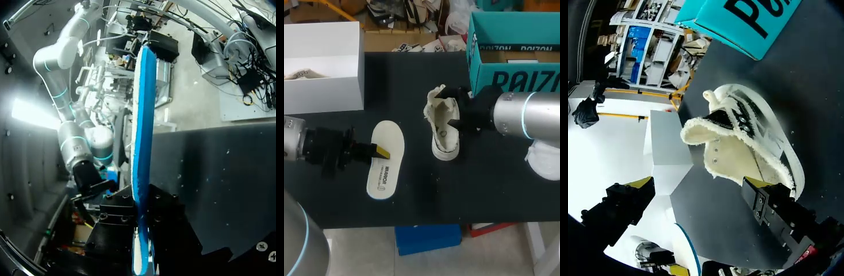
Operator: If you measured from the camera, would the point at 692,213 or the point at 670,221 be closer?
Robot: point at 692,213
Operator: the point at 762,125 further than 35 cm from cam
Robot: no
Operator: Would you say the point at 644,205 sits under 4 cm away from the camera?
Robot: no
